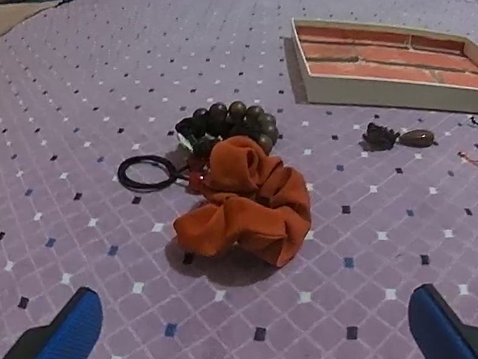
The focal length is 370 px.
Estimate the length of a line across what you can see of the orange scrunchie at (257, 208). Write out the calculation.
Actual size ≈ 8.1 cm
Edge pixels: (199, 185), (303, 240)
Apparent size = √((303 − 199)² + (240 − 185)²) = 118 px
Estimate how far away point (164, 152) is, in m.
0.34
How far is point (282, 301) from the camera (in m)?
0.22
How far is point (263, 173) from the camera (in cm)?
25.0
